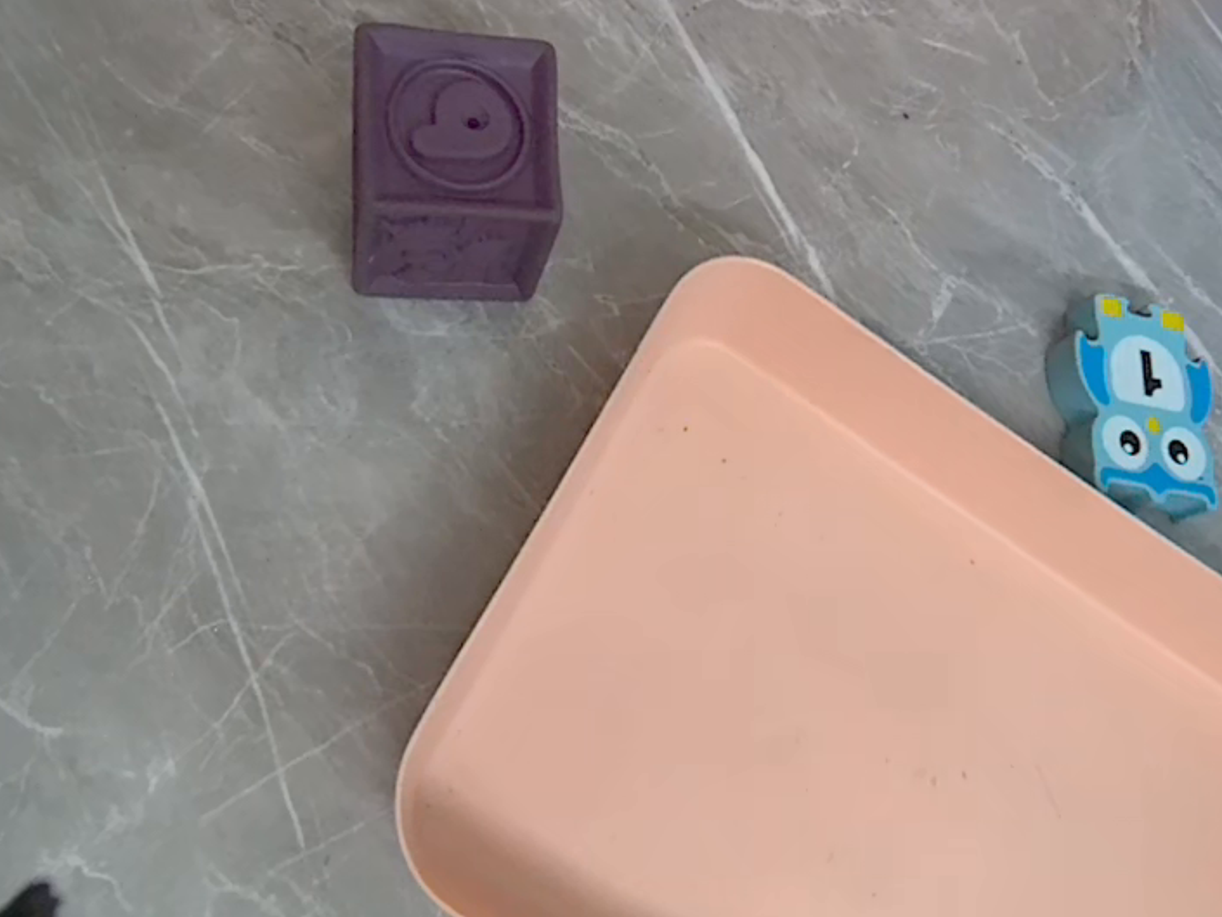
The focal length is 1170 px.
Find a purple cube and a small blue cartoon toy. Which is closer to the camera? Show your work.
Purple cube: pixel (449, 97), depth ≈ 32.0 cm
Small blue cartoon toy: pixel (1120, 373), depth ≈ 39.5 cm
Depths: 32.0 < 39.5
Closer to the camera: purple cube
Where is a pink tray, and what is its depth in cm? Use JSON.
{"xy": [877, 770], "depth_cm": 34.1}
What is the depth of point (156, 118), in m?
0.350
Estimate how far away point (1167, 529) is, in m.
0.401
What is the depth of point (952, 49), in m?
0.449
